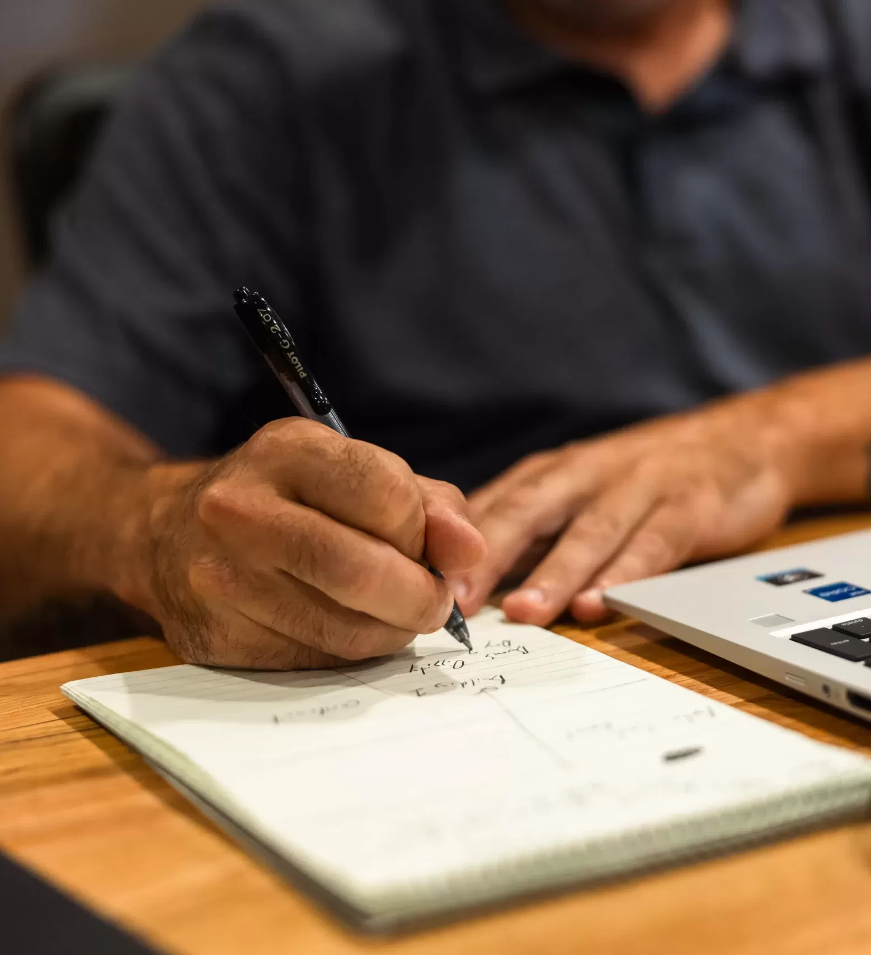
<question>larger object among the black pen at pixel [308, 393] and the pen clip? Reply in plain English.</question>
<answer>In reality, between the black pen at pixel [308, 393] and the pen clip, the bigger object is the black pen.</answer>
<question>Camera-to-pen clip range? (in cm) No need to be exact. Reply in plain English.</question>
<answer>Relative to the camera, the pen clip sits at a depth of 46 centimetres.</answer>
